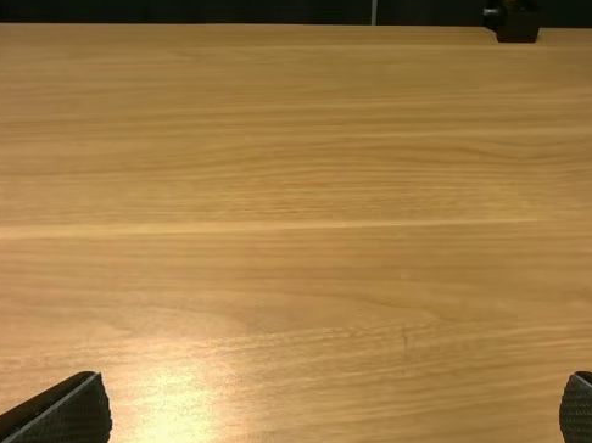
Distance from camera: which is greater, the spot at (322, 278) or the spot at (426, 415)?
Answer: The spot at (322, 278)
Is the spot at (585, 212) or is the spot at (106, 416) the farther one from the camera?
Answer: The spot at (585, 212)
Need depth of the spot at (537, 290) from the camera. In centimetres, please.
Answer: 26.6 centimeters
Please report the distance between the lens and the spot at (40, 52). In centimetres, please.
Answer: 50.7 centimeters
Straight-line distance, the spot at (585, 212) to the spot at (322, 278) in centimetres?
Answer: 19.4 centimeters
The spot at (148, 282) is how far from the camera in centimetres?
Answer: 27.4 centimeters
